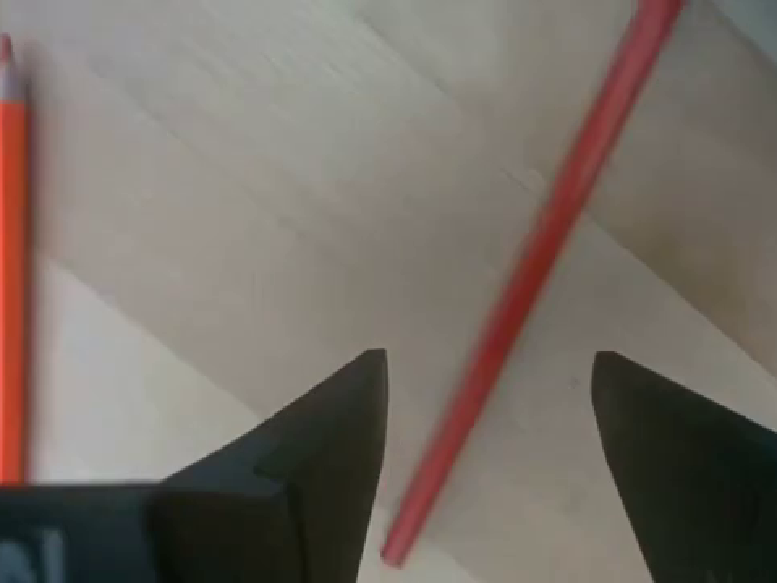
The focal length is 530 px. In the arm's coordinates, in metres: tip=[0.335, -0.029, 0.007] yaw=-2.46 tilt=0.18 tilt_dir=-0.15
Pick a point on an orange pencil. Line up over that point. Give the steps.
Orange pencil: pixel (4, 102)
Spot straight below the gripper: (502, 350)
Error right in the picture ≈ -0.119 m
Error up in the picture ≈ 0.058 m
Picture right, in the arm's axes = (cos(yaw), sin(yaw)) = (cos(-2.46), sin(-2.46)) = (-0.777, -0.630)
Picture up, in the arm's axes = (-sin(yaw), cos(yaw)) = (0.630, -0.777)
Move = error right · picture right + error up · picture up = -0.119 · (-0.777, -0.630) + 0.058 · (0.630, -0.777) = (0.129, 0.030) m
Goal = tip + move = (0.335, -0.029) + (0.129, 0.030) = (0.464, 0.001) m
Length of the move = √(0.129² + 0.030²) = 0.132 m
Lined up before moving (within 0.02 m)? 0.132 ≥ 0.02, so no
